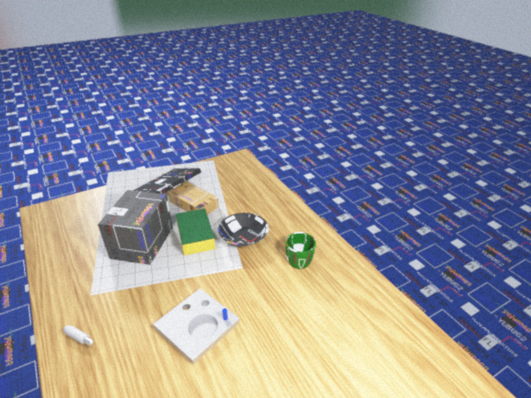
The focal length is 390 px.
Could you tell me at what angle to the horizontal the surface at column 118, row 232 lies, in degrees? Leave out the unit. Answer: 90
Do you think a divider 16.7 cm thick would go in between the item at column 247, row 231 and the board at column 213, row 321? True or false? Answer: false
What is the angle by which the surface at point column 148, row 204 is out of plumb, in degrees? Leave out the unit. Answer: 90
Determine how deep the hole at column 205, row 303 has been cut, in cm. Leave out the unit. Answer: 0.8
